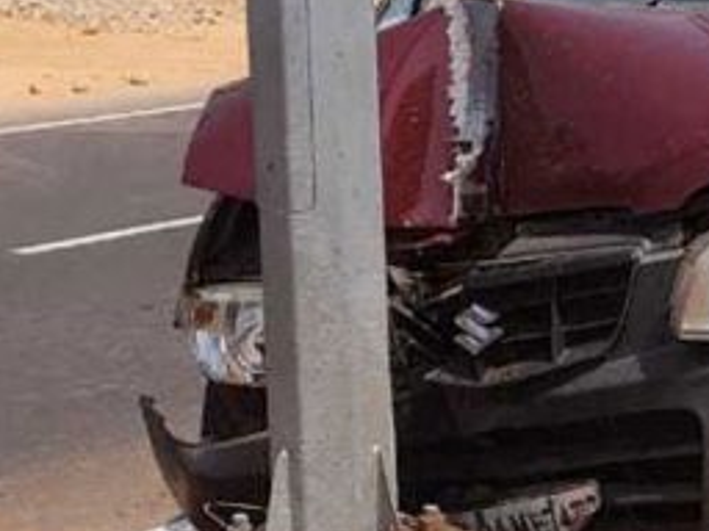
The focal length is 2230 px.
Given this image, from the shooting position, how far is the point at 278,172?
12.6 feet

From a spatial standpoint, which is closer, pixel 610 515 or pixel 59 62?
pixel 610 515

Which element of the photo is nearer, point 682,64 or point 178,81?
point 682,64

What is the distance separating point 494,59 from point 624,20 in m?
0.29

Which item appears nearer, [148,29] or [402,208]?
[402,208]

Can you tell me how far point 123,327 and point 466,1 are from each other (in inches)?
161

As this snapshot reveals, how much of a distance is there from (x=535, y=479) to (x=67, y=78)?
13073 mm

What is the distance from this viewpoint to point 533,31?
14.2 feet

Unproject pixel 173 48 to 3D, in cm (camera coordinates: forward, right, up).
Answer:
(1895, -153, 184)

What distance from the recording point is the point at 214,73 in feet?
57.0

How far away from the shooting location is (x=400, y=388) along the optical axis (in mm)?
4273

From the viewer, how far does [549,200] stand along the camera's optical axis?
4.21m

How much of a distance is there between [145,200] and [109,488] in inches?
206

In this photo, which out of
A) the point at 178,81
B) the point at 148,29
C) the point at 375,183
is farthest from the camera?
the point at 148,29

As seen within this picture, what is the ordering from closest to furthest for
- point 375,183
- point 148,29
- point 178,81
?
point 375,183, point 178,81, point 148,29

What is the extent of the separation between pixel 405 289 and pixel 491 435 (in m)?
0.33

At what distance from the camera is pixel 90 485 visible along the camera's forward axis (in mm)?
6315

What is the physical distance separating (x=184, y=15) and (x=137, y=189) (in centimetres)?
957

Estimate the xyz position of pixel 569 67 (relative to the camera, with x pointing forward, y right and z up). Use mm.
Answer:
(4282, 413, 381)

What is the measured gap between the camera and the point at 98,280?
30.4ft

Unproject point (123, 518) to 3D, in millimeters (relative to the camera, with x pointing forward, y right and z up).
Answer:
(5980, -607, -666)

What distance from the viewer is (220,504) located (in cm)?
451

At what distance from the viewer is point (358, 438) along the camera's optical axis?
3.92 metres
